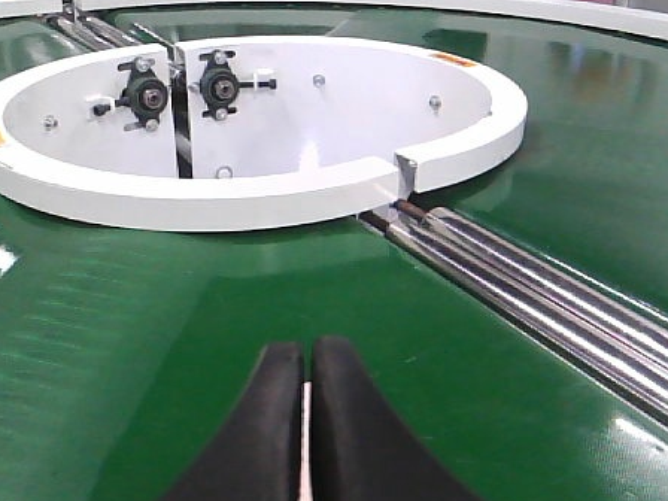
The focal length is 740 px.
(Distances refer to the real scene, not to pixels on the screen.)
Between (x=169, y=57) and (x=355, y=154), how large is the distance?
0.313 m

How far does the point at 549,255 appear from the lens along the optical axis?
61.9 centimetres

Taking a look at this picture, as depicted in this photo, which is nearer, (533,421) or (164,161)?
(533,421)

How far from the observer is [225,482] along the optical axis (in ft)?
0.260

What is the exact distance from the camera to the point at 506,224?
66.9 cm

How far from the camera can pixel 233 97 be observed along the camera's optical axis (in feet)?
3.642

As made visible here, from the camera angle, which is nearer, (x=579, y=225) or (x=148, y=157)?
(x=579, y=225)

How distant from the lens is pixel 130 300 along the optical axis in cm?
53.7

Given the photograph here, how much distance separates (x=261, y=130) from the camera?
1.154 metres

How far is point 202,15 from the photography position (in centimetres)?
147.7

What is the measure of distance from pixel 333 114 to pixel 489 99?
320 mm

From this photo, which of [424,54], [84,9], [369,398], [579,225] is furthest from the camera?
[84,9]

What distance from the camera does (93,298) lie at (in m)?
0.536

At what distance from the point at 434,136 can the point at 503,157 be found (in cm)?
27.6

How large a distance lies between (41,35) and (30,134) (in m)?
0.534

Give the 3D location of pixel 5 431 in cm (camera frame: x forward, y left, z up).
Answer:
(41.8, 18.5, -10.2)

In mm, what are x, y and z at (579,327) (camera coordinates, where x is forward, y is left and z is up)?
(524, -168, -52)

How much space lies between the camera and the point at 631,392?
1.525 ft

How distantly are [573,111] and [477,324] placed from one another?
0.533 metres

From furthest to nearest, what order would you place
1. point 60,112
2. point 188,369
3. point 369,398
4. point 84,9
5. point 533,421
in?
point 84,9 > point 60,112 > point 188,369 > point 533,421 > point 369,398

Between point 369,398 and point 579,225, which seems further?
point 579,225

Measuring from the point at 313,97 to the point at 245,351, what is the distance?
0.712 meters

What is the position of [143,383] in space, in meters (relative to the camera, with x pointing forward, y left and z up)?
(0.456, 0.117, -0.082)
